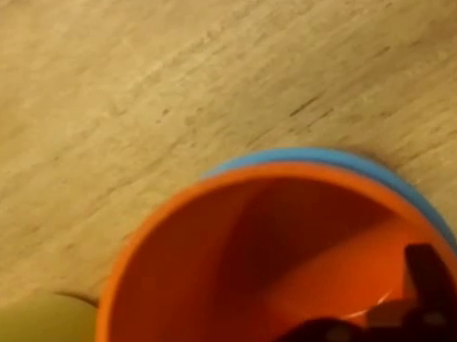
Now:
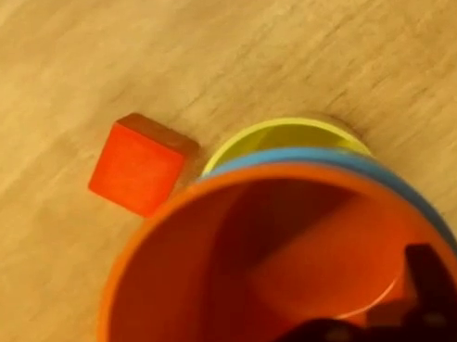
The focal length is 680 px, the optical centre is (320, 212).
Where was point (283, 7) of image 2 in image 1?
[44, 155]
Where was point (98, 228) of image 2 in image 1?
out of view
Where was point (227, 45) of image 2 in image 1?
out of view
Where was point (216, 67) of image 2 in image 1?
out of view
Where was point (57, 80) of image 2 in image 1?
out of view
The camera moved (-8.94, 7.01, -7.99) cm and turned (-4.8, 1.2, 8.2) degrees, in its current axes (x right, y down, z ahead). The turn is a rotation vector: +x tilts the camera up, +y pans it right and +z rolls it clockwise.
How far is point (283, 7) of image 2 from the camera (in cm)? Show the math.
In image 1: (44, 155)
Lens distortion: small
With the camera's turn undone = (44, 155) rotated by (4.8, -1.2, -8.2) degrees = (15, 138)
Disparity in x = 15 - 283 = -268 px
Pixels from centre = 15 - 320 = -305 px
Depth = (focal length * move right - pixels from centre * move ahead) / disparity = (680 * (-8.94) - (-305) * (-7.99)) / (-268) = (-6079.2 - 2436.95) / (-268) = -8516.15 / (-268) = 31.8 cm
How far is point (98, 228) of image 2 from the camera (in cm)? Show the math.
In image 1: out of view, so can't triangulate
Estimated depth ≈ 35.7 cm
